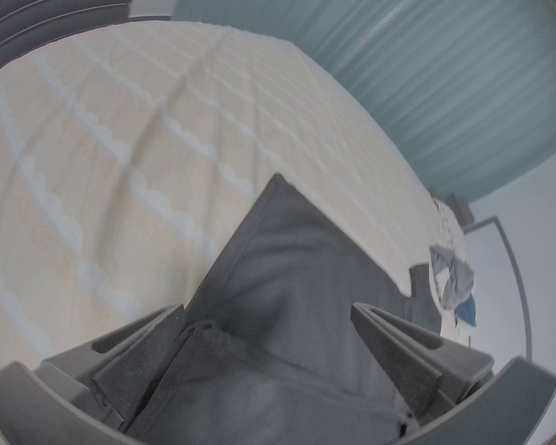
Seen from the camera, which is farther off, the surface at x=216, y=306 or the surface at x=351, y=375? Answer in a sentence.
In this photo, of the surface at x=216, y=306 and the surface at x=351, y=375, the more distant one is the surface at x=351, y=375.

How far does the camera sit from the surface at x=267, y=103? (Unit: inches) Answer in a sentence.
From where the picture was taken, the surface at x=267, y=103 is about 11.5 inches away.

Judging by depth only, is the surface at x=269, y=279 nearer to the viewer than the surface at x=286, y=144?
yep

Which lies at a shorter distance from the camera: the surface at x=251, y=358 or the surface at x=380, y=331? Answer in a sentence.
For the surface at x=251, y=358 versus the surface at x=380, y=331, closer to the camera is the surface at x=380, y=331.

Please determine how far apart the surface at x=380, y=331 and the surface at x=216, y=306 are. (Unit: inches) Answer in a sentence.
The real-world distance between the surface at x=380, y=331 and the surface at x=216, y=306 is approximately 4.4 inches.

